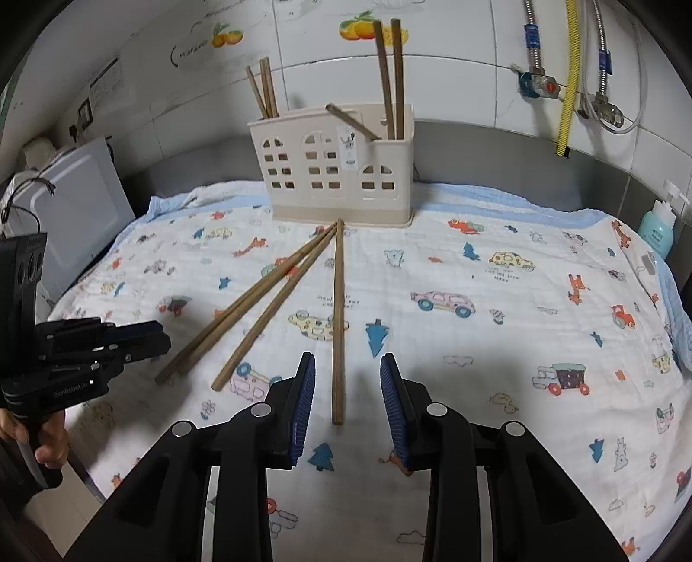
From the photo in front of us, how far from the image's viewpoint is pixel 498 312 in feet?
0.660

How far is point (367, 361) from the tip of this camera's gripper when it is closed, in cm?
6.0

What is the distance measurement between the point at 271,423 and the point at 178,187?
58.6 centimetres

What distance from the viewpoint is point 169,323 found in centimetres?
23.3

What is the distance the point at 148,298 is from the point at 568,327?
1.503 feet

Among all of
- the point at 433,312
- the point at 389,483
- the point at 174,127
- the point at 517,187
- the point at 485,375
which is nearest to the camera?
the point at 389,483

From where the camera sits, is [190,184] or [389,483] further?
[190,184]

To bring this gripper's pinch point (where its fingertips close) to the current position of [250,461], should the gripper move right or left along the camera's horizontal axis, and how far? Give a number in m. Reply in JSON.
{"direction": "left", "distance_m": 0.025}

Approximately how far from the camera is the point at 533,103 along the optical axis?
252 millimetres

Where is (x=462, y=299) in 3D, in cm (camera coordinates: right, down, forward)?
(10.3, 0.5, 21.6)

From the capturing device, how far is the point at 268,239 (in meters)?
0.321

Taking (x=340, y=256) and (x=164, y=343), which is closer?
(x=164, y=343)

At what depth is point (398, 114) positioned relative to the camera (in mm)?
206

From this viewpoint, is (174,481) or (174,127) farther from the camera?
(174,127)

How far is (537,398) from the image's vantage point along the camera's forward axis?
141mm

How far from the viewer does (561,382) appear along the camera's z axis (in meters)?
0.144

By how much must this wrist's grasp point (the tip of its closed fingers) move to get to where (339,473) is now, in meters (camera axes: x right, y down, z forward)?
(-0.005, 0.069, 0.002)

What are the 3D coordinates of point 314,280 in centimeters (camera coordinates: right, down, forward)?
(-3.0, -1.3, 25.5)

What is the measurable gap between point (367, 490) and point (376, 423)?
0.143ft

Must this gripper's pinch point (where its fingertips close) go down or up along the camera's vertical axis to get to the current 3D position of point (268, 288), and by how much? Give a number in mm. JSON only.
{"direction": "up", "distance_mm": 42}

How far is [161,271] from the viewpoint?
1.001ft

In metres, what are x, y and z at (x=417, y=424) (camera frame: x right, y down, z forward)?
(0.023, 0.041, 0.074)

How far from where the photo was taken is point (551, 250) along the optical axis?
25.2 cm

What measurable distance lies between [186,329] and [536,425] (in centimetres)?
30.4

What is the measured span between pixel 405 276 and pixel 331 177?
143 millimetres

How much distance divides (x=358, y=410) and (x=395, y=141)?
246 millimetres

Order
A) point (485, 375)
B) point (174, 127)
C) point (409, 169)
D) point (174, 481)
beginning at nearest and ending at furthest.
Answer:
point (174, 481)
point (485, 375)
point (409, 169)
point (174, 127)
